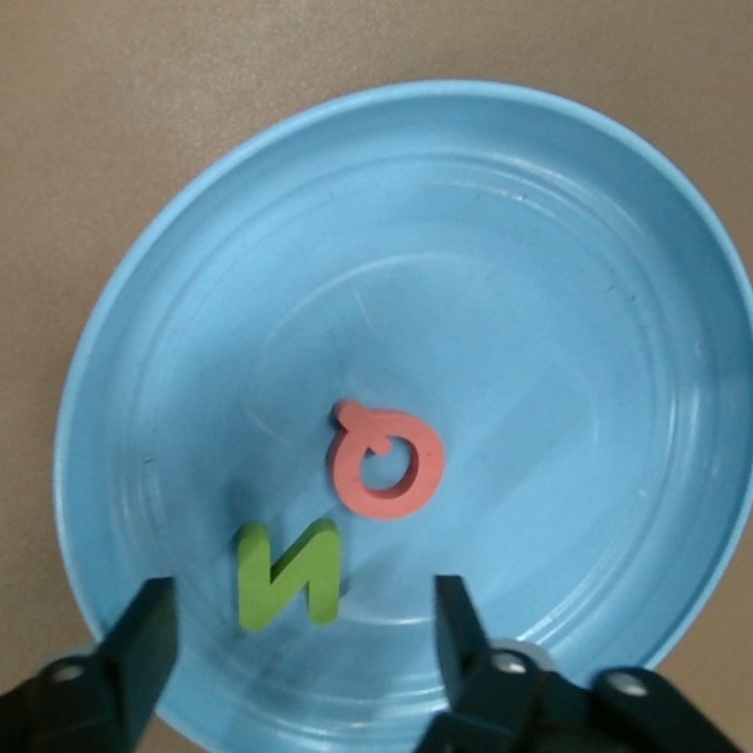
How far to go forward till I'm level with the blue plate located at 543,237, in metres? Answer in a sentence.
In the gripper's forward direction, the gap from the tips to the blue plate located at 543,237 measures 0.019m.
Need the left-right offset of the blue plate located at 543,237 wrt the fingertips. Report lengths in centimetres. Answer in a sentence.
The left-right offset of the blue plate located at 543,237 with respect to the end effector is 6.8cm right.
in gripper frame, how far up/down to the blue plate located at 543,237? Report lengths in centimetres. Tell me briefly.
The gripper should go 9.8cm up.
